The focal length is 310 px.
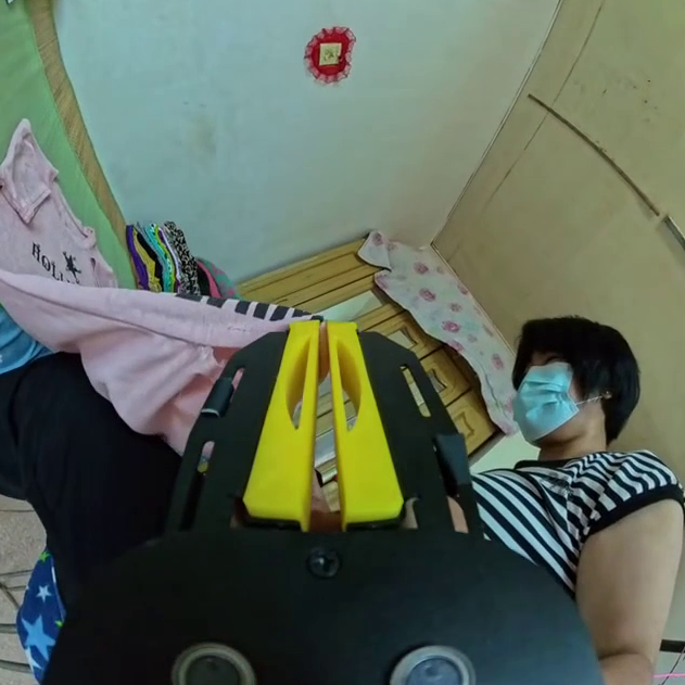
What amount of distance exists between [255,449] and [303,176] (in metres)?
2.000

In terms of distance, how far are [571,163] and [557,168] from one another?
5.92 inches

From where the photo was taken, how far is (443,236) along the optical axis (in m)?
3.530

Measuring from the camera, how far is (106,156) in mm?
919

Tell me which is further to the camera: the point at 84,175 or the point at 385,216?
the point at 385,216

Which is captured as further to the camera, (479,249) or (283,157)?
(479,249)

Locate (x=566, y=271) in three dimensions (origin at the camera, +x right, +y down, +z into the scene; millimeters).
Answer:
(2154, -653, 2446)

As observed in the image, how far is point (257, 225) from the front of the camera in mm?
1912

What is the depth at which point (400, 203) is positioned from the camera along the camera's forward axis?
2.619 meters

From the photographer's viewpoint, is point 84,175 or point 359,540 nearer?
point 359,540

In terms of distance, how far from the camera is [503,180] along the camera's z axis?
2585 mm

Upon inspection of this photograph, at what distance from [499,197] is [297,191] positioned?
215.7cm

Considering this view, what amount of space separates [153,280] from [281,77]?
1110mm

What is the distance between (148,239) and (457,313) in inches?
91.13

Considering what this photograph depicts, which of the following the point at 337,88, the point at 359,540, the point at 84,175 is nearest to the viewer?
the point at 359,540

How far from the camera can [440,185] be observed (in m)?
2.689

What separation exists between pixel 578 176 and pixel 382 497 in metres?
3.180

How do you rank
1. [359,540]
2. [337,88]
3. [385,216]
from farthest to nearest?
1. [385,216]
2. [337,88]
3. [359,540]

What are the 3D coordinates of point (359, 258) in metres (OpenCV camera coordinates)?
(0.157, -0.734, 2.637)

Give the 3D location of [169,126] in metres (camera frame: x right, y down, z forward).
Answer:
(-0.744, -0.942, 0.997)

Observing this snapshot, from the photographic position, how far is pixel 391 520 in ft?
0.210

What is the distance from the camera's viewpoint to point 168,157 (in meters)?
1.129

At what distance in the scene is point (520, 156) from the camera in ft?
7.622
